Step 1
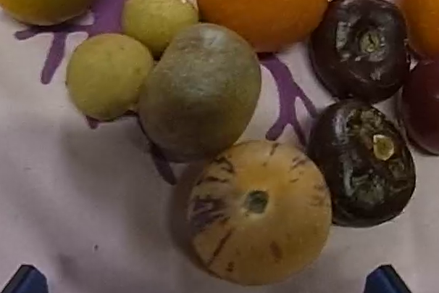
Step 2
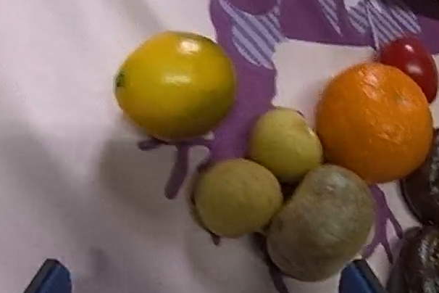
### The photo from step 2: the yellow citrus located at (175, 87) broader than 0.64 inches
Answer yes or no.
yes

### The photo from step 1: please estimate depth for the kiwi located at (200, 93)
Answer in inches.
It's about 4.9 inches away.

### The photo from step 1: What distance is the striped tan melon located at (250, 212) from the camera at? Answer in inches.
4.6 inches, roughly.

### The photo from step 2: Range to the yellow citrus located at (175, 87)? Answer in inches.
5.6 inches.

